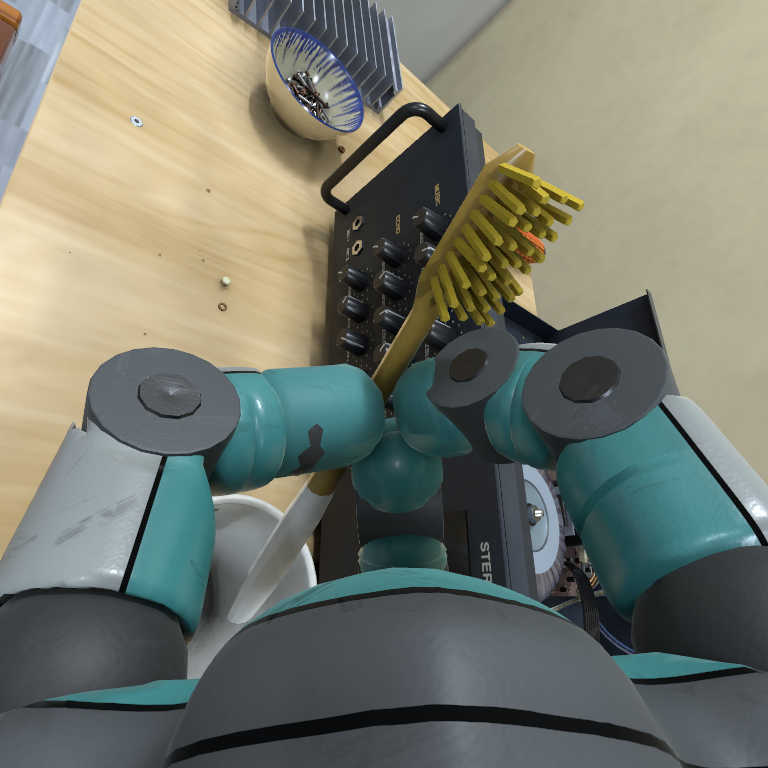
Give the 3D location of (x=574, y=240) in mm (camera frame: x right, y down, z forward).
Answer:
(439, -331, 1142)

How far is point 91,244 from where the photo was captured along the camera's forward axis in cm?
28.6

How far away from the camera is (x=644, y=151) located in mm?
1077

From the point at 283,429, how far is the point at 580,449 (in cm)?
5.0

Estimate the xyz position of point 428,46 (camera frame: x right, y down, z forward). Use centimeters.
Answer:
(16.2, -122.7, 180.1)

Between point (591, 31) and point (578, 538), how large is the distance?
143.3cm

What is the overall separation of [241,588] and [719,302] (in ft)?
3.155

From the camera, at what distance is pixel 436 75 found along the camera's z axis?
6.181 ft

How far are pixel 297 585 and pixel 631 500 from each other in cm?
18.2

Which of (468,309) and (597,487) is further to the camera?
(468,309)

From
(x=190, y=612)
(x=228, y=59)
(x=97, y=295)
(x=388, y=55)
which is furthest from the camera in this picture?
(x=388, y=55)

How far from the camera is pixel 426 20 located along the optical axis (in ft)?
5.644

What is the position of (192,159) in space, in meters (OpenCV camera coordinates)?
(-0.137, -0.161, 0.354)

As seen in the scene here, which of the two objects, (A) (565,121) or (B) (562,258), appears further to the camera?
(A) (565,121)

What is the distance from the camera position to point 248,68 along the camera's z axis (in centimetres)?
42.5

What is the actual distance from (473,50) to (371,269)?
1.789 metres

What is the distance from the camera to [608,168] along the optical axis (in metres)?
1.135

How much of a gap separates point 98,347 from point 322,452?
0.751ft

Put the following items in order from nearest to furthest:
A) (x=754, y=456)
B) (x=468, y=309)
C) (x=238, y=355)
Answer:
(x=468, y=309)
(x=238, y=355)
(x=754, y=456)

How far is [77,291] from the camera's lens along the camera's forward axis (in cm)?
27.3

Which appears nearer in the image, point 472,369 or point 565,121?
point 472,369

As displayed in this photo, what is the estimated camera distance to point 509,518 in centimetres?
22.8

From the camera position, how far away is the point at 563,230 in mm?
1176
